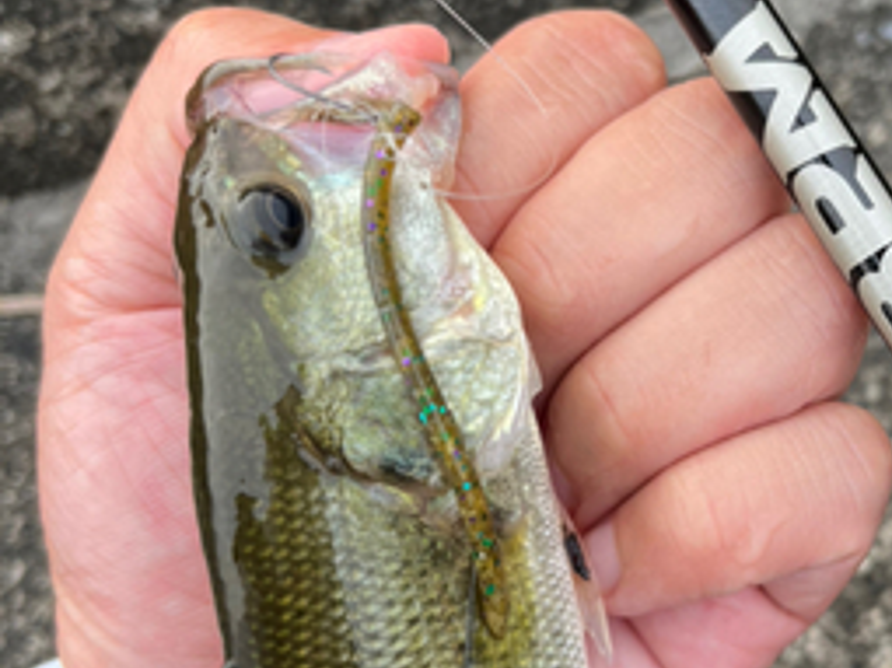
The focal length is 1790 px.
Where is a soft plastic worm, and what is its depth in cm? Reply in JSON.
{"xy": [421, 372], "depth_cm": 25.5}
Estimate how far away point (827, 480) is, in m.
0.293
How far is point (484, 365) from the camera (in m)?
0.257
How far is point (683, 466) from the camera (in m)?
0.292
